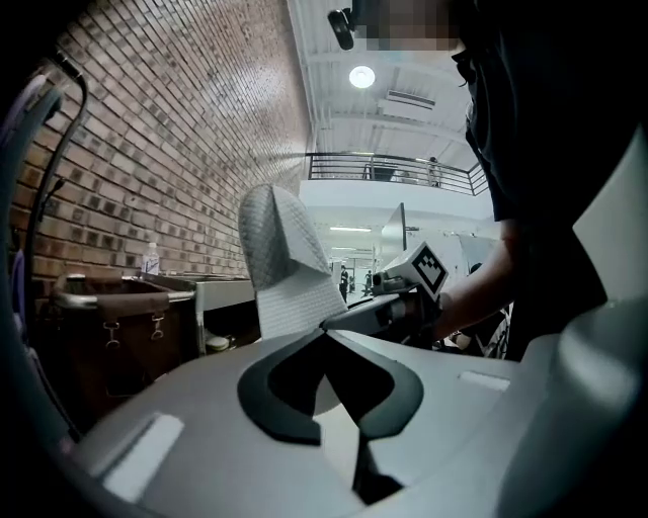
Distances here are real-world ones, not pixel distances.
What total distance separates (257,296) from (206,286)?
316 millimetres

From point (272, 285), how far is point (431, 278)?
200 mm

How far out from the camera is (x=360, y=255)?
5.601 m

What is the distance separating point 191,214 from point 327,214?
2950mm

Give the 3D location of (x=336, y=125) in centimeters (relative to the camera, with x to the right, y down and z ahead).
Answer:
(38.8, -389.7, 367.4)

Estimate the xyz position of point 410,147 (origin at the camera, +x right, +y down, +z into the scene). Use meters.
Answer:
(2.831, -3.610, 3.936)

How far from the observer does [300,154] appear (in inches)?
110.62

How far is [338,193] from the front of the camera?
295.2cm

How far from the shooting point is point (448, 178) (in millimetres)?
3046

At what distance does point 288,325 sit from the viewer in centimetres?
15.2

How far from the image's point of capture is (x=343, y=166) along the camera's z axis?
327.0 cm

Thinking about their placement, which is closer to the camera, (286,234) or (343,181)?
(286,234)

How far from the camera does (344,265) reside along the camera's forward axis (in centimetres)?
573.7

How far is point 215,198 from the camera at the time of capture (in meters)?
0.868

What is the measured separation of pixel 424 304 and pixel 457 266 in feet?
8.530

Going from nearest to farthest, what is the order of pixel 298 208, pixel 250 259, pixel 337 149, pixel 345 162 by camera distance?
pixel 250 259 → pixel 298 208 → pixel 345 162 → pixel 337 149

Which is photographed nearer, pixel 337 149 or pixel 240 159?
pixel 240 159

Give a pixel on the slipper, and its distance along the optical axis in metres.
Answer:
(284, 266), 0.171 metres
